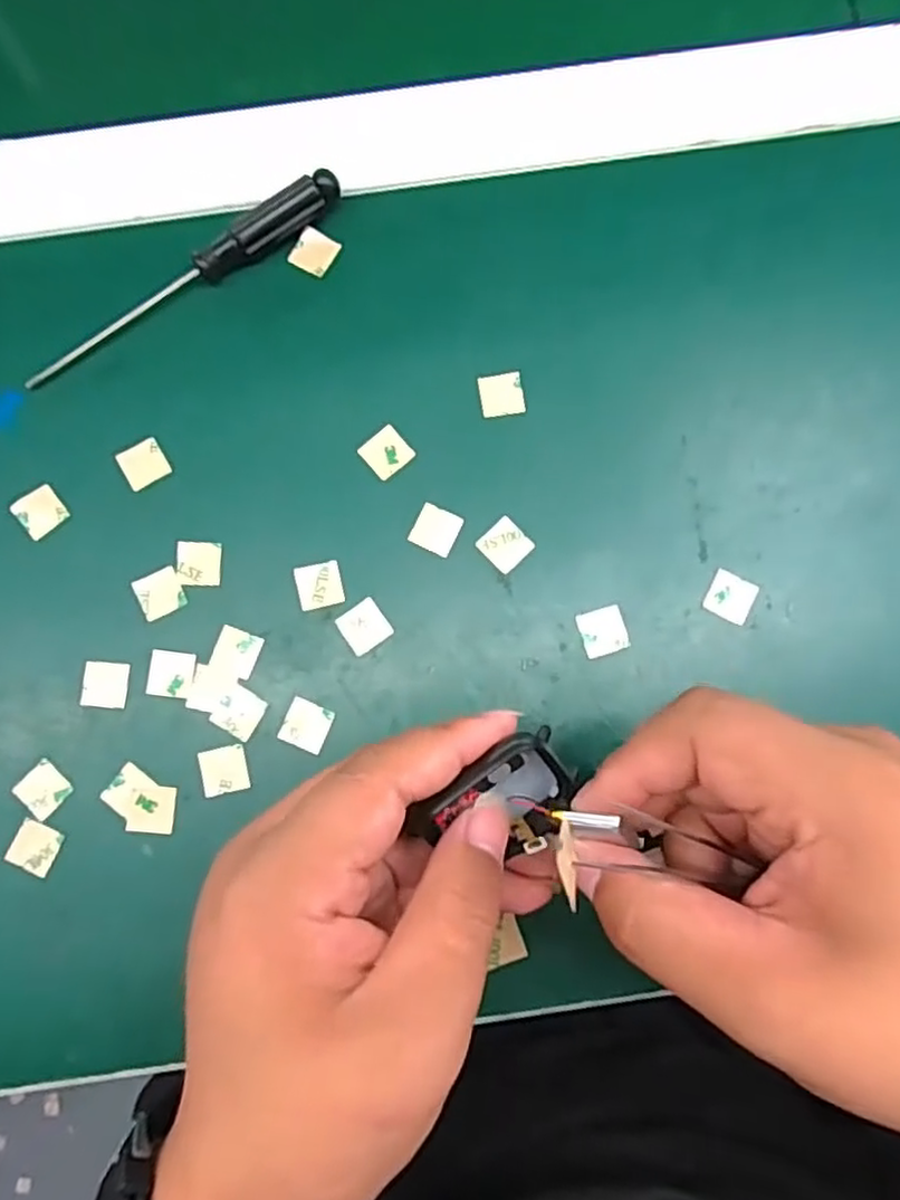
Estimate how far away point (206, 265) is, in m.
0.272
